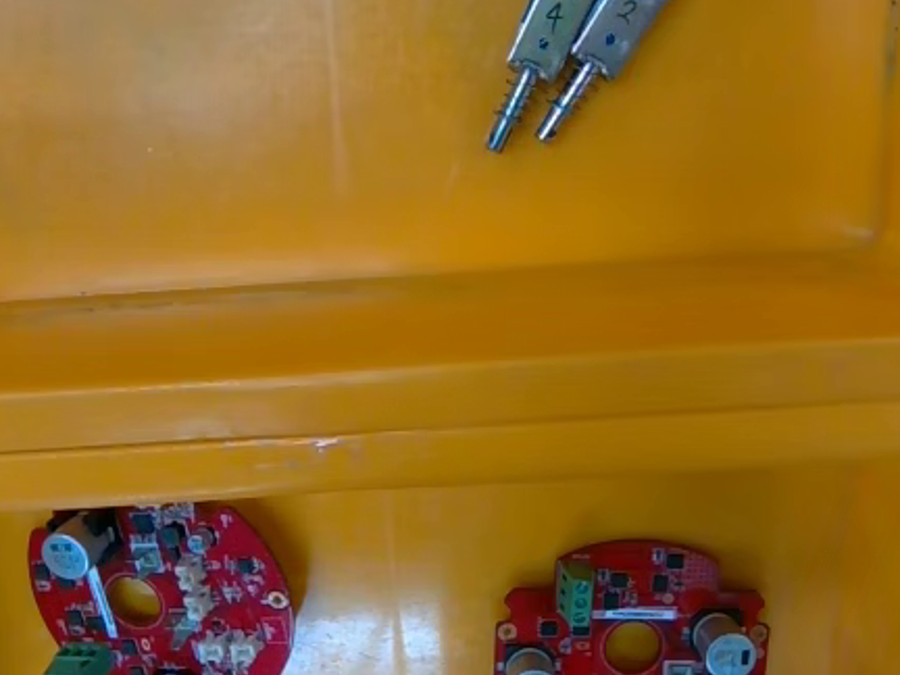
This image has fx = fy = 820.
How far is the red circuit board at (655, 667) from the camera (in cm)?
27.8
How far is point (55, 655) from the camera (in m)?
0.268
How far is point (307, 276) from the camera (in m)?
0.238
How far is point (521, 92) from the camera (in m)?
0.215
